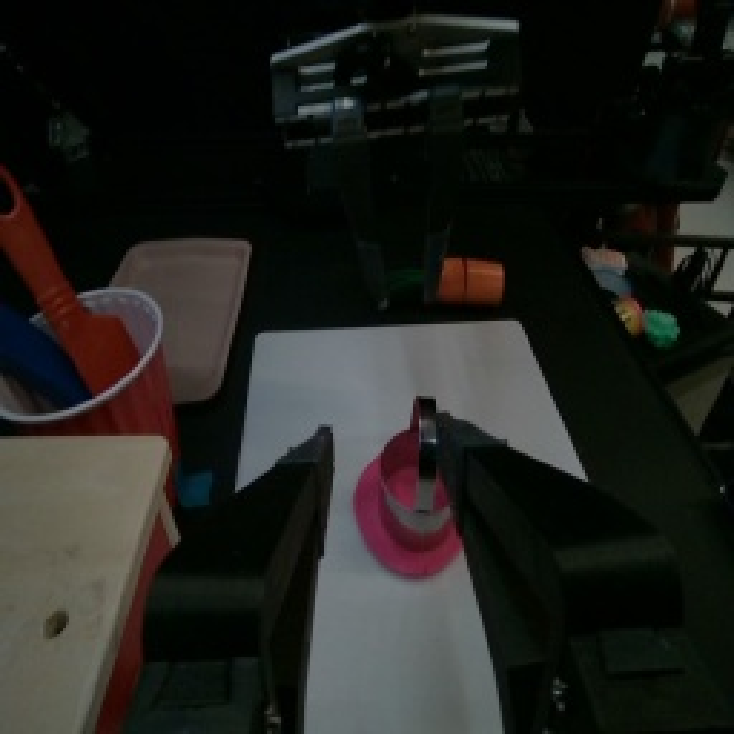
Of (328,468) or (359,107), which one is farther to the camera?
(359,107)

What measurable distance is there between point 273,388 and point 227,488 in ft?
0.28

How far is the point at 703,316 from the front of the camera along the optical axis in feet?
2.15

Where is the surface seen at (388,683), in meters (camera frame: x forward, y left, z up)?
(0.255, -0.012, -0.135)

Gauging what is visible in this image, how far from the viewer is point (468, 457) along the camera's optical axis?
11.1 centimetres

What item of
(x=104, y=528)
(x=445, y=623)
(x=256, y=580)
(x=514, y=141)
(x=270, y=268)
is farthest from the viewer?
(x=514, y=141)

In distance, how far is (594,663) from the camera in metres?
0.07

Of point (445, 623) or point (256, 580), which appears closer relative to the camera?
point (256, 580)

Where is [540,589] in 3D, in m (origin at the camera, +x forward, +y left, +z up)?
(0.078, -0.030, -0.029)

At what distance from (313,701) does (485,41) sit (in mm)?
282

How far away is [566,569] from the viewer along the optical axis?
0.234 feet

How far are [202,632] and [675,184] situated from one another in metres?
0.70

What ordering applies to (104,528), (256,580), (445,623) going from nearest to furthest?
(256,580) < (104,528) < (445,623)

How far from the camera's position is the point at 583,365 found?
416 mm

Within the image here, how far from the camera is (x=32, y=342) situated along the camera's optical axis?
10.67 inches

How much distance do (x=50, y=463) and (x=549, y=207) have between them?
594 millimetres

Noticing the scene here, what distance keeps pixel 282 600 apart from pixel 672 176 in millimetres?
684

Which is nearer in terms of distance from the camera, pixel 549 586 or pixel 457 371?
pixel 549 586

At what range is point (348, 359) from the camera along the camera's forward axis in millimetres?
419

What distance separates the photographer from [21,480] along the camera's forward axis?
0.21 m

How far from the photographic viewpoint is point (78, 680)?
157mm

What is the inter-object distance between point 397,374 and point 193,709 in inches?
13.66

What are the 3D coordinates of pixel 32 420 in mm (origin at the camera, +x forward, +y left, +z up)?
(228, 172, -20)
